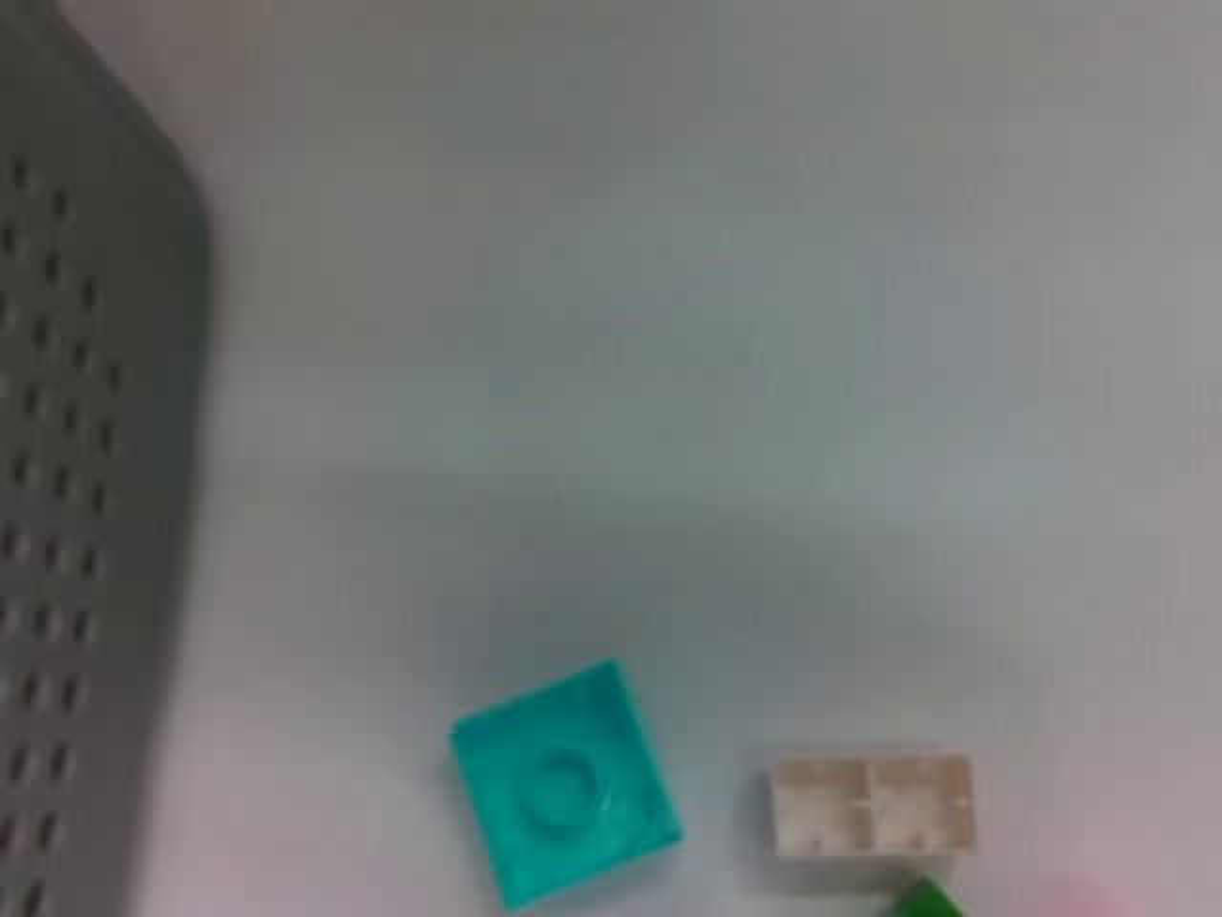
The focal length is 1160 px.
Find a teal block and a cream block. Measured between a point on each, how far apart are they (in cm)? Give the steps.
Teal block: pixel (564, 807), depth ≈ 19.5 cm
Cream block: pixel (875, 803), depth ≈ 18.6 cm
Difference in the image plane ≈ 5.0 cm
Depth difference = 19.5 - 18.6 = 0.9 cm
Total distance = √(difference in the image plane² + depth difference²) = √(5.0² + 0.9²) = 5.1 cm
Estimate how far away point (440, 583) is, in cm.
21.4
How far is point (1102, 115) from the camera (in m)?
0.215
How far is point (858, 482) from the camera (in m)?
0.208
